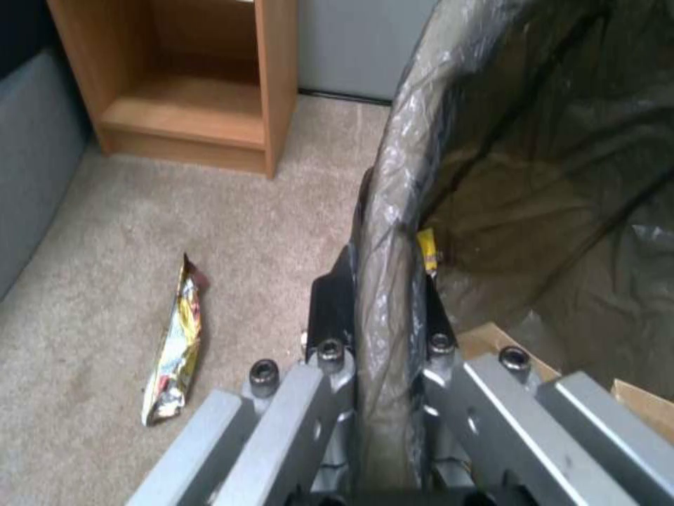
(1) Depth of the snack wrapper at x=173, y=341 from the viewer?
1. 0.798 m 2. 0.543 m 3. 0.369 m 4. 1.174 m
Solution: 2
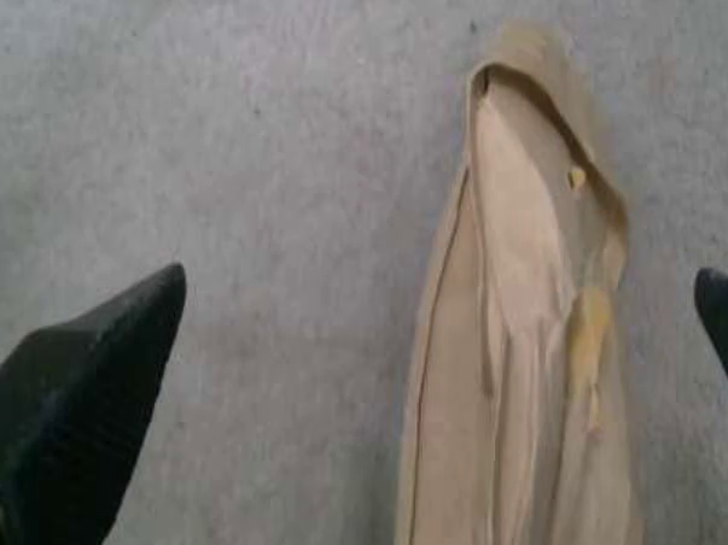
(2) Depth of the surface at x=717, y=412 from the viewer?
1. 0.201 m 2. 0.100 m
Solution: 1
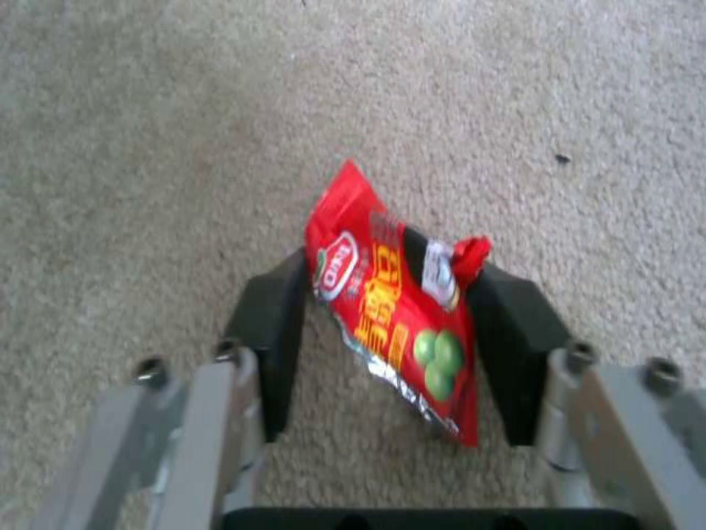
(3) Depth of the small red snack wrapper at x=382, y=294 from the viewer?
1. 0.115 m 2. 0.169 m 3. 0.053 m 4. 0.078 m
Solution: 1
